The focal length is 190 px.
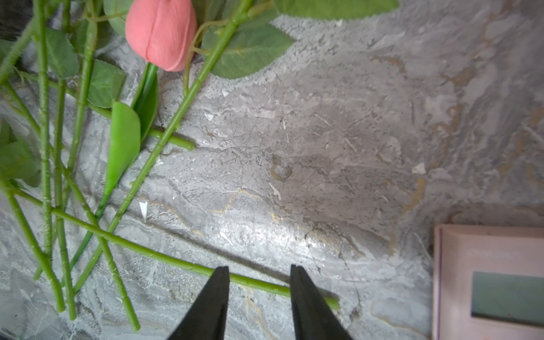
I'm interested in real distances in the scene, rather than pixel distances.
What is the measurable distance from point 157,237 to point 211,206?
0.224 ft

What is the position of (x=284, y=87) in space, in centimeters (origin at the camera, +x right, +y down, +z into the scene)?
(1.5, -4.7, 12.0)

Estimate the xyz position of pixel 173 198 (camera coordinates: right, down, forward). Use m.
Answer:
(-0.075, 0.025, 0.162)

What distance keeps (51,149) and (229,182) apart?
174 millimetres

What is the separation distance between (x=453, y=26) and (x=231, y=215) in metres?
0.160

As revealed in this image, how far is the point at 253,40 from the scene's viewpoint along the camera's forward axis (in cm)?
11.5

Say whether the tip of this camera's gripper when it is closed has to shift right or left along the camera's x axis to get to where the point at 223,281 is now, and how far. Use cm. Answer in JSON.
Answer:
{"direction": "left", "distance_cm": 1.7}

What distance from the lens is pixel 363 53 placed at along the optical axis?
0.340 ft

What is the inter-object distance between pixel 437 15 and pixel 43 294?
487 millimetres

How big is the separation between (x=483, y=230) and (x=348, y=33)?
113mm

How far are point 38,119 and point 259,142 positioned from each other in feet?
0.864

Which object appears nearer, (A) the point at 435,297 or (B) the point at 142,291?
(A) the point at 435,297

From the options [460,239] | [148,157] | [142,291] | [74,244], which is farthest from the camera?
[74,244]

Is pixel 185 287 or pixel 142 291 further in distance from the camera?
pixel 142 291

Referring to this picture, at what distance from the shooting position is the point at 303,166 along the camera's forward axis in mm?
123

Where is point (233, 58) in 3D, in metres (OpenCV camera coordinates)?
(-0.017, -0.064, 0.119)

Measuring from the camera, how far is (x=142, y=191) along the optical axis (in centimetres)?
17.3

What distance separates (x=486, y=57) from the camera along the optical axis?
89mm

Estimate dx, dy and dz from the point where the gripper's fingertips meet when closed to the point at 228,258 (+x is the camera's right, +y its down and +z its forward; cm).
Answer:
(-2.7, 1.7, 5.8)

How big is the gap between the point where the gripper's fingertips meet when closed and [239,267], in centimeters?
6.3

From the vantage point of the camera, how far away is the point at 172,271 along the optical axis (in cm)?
17.5

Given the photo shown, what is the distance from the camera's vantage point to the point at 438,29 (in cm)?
9.2

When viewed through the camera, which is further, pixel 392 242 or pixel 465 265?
pixel 392 242

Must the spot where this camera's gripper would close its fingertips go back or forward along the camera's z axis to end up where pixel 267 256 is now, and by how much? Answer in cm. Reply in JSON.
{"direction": "forward", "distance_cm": 4.6}

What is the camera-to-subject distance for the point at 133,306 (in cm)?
20.2

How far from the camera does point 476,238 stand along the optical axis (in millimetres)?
87

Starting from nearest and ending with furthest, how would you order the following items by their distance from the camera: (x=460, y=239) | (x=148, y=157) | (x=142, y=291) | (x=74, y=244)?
(x=460, y=239), (x=148, y=157), (x=142, y=291), (x=74, y=244)
